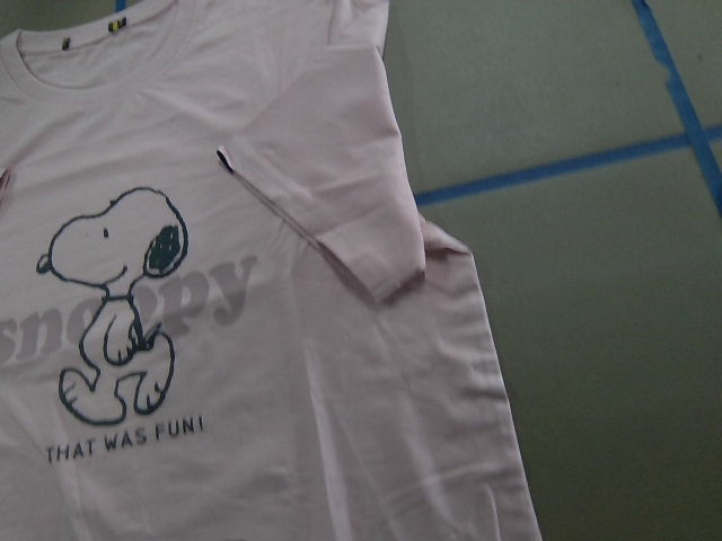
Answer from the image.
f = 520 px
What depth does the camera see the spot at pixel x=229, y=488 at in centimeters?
31.5
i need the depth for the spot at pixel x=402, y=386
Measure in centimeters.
31.5
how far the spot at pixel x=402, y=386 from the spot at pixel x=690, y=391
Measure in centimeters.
15.9
